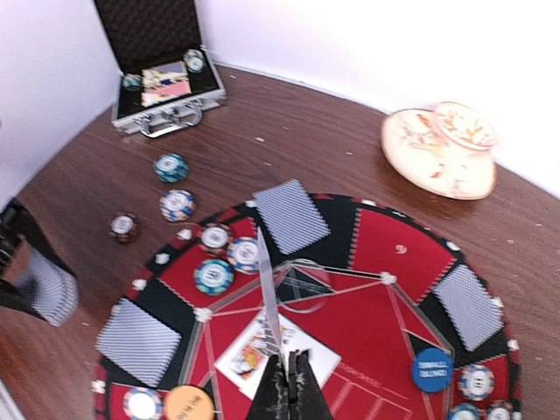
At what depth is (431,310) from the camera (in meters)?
0.294

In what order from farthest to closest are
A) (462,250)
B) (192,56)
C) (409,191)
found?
(192,56), (409,191), (462,250)

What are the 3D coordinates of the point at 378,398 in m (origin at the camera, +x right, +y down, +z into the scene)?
(0.093, 0.189, 0.242)

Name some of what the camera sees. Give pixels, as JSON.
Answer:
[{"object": "edge-on card", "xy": [269, 289]}]

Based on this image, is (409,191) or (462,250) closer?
(462,250)

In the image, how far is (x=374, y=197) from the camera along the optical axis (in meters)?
0.388

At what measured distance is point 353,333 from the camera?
11.17 inches

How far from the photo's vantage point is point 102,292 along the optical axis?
0.307m

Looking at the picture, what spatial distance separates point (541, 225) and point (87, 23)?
91.1 cm

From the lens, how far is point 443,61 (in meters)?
0.384

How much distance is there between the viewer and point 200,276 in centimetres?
31.1

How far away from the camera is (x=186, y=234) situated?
35.3 centimetres

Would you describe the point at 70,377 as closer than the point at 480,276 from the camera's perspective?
Yes

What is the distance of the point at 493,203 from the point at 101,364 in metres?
0.573

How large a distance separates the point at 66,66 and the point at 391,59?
0.617 m

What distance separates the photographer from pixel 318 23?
17.44 inches

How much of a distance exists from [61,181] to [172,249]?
0.277 m

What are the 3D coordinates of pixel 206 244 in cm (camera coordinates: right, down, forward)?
(-9.0, 4.3, 33.3)
